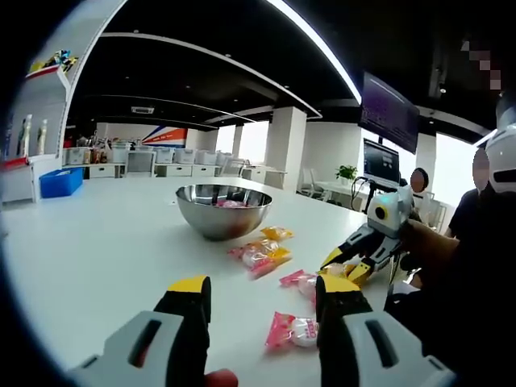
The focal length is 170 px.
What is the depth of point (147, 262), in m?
0.203
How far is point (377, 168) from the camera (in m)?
0.858
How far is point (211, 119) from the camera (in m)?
5.914
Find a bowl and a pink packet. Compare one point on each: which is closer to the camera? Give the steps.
Bowl: at (223, 211), depth ~ 25.5 cm
Pink packet: at (292, 331), depth ~ 12.4 cm
Compare the depths: 12.4 < 25.5
Answer: pink packet
